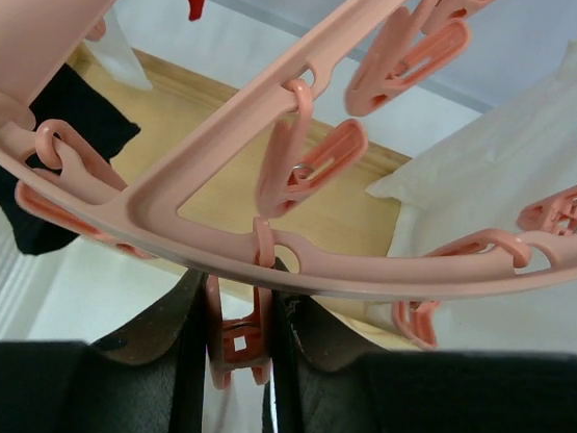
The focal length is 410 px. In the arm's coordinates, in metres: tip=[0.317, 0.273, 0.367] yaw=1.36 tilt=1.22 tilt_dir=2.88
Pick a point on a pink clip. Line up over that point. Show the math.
Pink clip: at (253, 327)
Where the gripper would land: (241, 263)
Offset right in the image ≈ 0.002 m
Offset up in the image ≈ -0.023 m
Image right, in the arm's axes = (cos(yaw), sin(yaw)) = (cos(1.36), sin(1.36)) = (0.209, 0.978)
Image up, in the arm's axes = (-sin(yaw), cos(yaw)) = (-0.978, 0.209)
Move = offset right × image right + offset up × image up = 0.002 × (0.209, 0.978) + (-0.023) × (-0.978, 0.209) = (0.023, -0.003) m
New position = tip + move = (0.317, 0.273) + (0.023, -0.003) = (0.340, 0.270) m
Length of the move = √(0.023² + (-0.003)²) = 0.023 m
Lined up already (within 0.02 m)? 0.023 ≥ 0.02, so no
